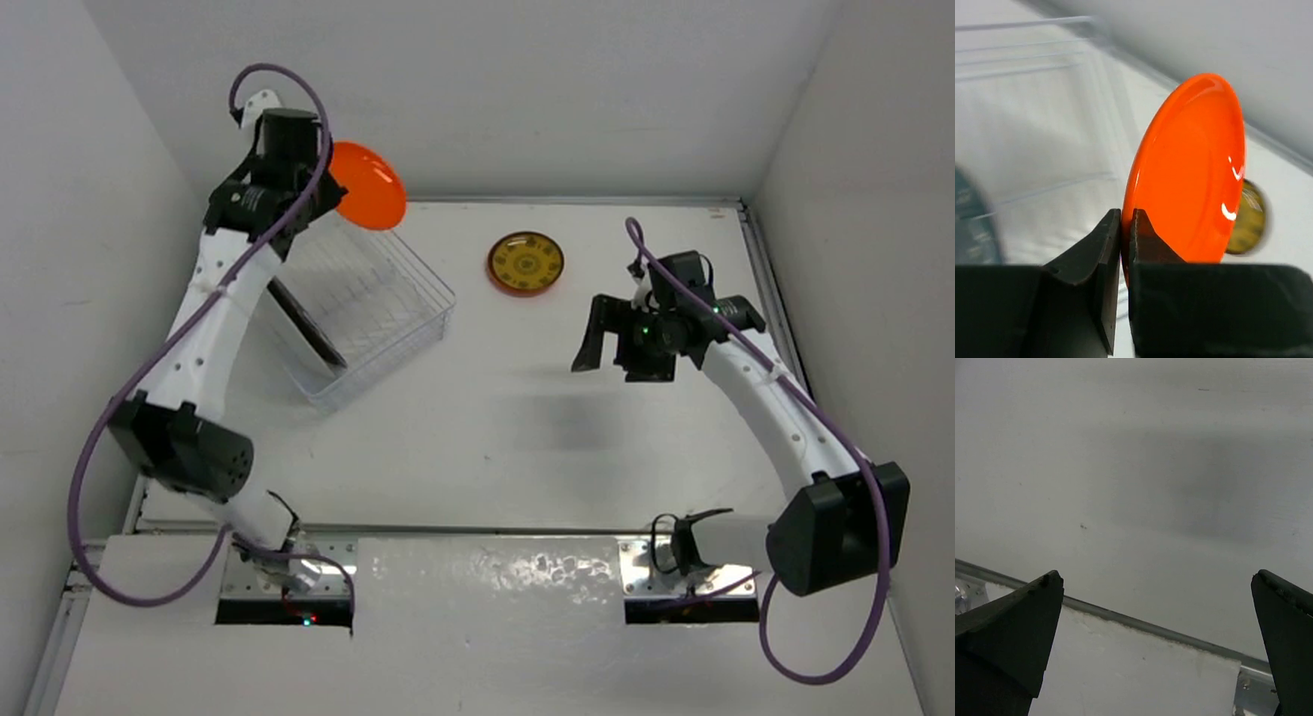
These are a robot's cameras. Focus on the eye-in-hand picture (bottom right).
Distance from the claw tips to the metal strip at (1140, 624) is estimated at 27cm.
